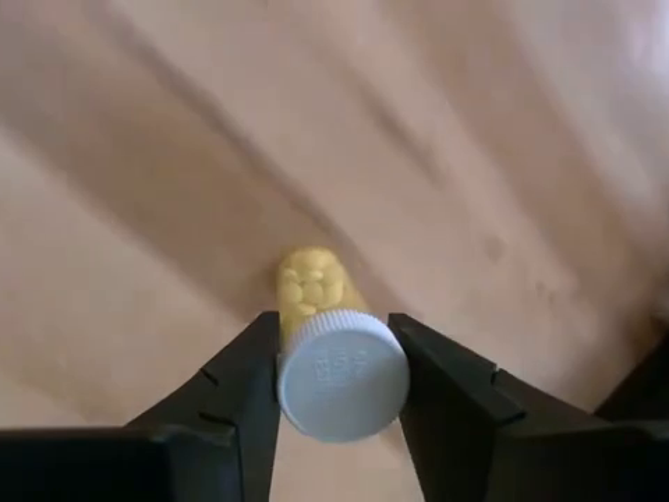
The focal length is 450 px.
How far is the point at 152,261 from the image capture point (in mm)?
130

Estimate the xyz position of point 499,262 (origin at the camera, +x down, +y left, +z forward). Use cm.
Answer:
(0.4, -6.1, 17.4)

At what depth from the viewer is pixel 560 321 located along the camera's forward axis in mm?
193

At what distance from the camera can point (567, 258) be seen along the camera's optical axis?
18.5 centimetres

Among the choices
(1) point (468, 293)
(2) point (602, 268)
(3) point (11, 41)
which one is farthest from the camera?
(2) point (602, 268)

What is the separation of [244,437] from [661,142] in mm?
200

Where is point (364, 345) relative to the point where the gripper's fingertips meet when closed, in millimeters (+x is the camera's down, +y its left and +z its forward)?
(-2, -4, -25)

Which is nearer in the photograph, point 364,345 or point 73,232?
point 364,345

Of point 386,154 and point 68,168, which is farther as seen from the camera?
point 386,154

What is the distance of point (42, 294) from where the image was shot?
12.1cm

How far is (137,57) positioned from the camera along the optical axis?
0.115 meters

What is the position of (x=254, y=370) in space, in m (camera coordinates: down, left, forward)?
(0.020, 0.013, 0.074)

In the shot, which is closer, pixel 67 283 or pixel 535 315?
pixel 67 283

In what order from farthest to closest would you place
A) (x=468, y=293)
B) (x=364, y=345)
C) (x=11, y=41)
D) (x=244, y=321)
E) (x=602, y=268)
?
(x=602, y=268) → (x=468, y=293) → (x=244, y=321) → (x=11, y=41) → (x=364, y=345)

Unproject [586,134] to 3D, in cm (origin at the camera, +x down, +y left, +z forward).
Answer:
(-4.3, -9.2, 17.3)

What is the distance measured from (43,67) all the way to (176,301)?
7.3 cm

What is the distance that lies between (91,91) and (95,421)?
0.325ft

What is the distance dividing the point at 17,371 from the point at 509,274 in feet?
0.557

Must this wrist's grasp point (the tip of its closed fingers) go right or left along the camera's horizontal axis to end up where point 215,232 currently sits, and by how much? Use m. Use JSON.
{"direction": "left", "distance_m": 0.037}

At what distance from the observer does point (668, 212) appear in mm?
198

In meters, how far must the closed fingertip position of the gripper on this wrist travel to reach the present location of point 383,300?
0.054

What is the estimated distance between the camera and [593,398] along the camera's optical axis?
0.213 metres

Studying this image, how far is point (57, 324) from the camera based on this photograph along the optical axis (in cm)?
12.4

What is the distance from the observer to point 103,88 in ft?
0.375

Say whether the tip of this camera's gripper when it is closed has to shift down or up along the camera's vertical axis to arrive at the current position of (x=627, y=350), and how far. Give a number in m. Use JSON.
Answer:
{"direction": "down", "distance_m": 0.026}

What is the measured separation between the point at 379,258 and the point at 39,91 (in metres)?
0.111

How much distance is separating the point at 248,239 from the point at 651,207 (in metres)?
0.165
